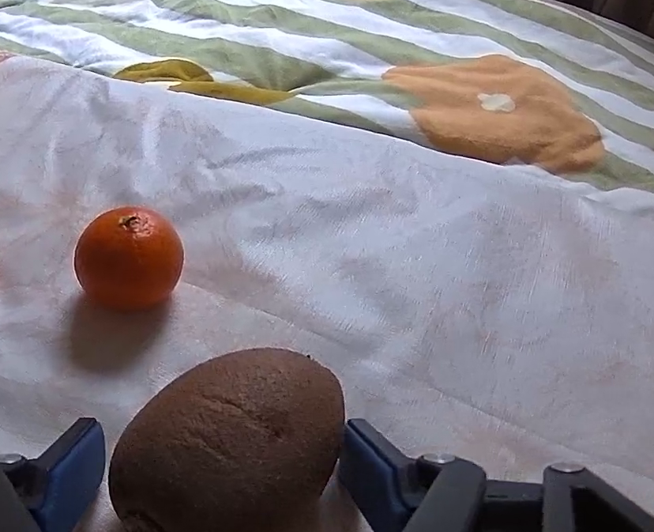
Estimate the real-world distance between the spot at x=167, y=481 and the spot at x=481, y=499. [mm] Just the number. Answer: 60
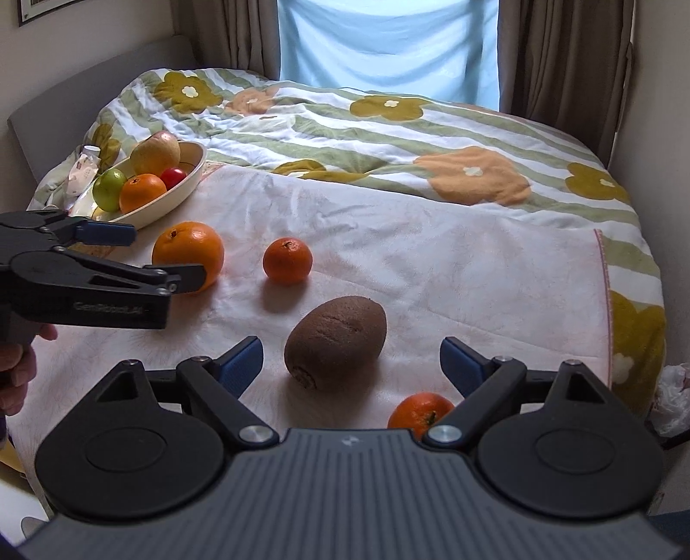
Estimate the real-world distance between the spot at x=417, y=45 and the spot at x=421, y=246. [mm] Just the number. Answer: 1395
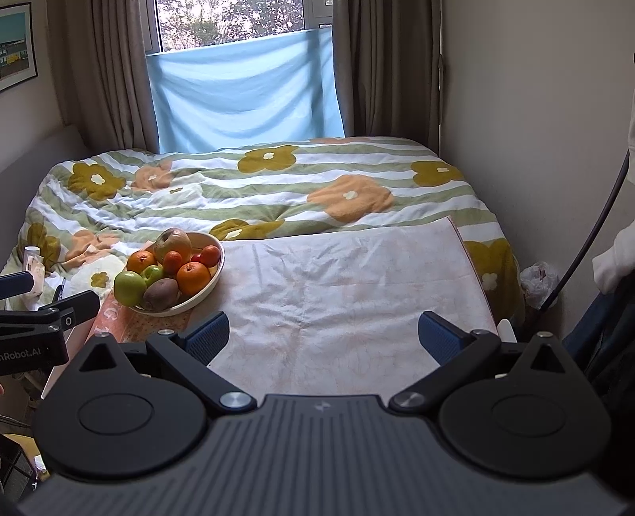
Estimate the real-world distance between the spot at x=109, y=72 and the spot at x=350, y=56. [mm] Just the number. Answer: 1333
